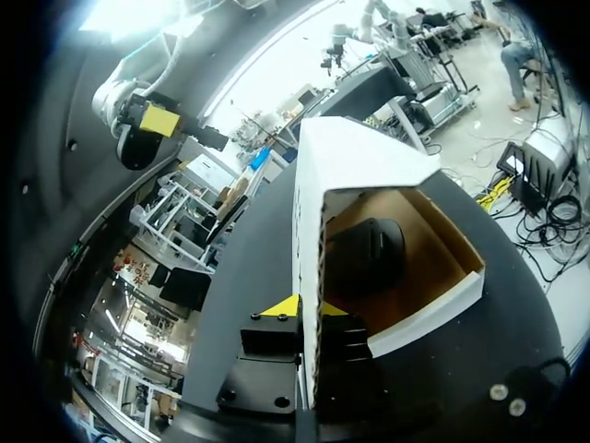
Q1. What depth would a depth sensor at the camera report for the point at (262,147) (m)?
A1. 4.25

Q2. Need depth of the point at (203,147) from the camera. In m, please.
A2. 3.83

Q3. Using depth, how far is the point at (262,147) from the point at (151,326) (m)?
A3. 5.37

